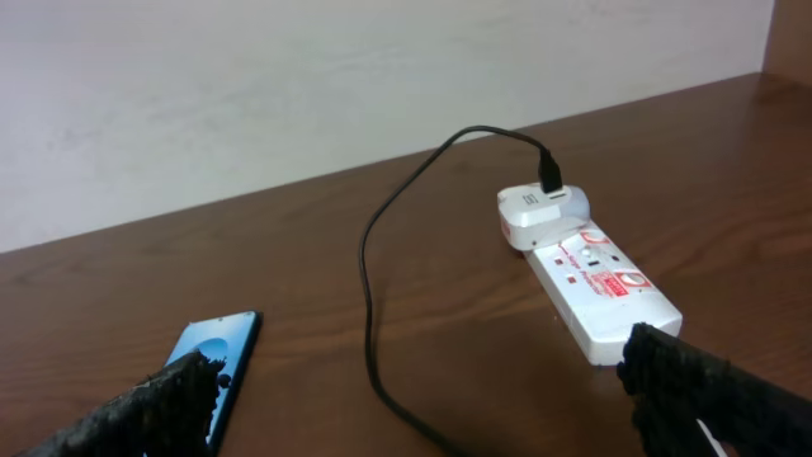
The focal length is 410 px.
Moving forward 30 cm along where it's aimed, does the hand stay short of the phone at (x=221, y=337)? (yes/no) No.
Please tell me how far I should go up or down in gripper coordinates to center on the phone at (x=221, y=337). Down: 15.8 cm.
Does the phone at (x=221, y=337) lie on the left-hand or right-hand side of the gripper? left
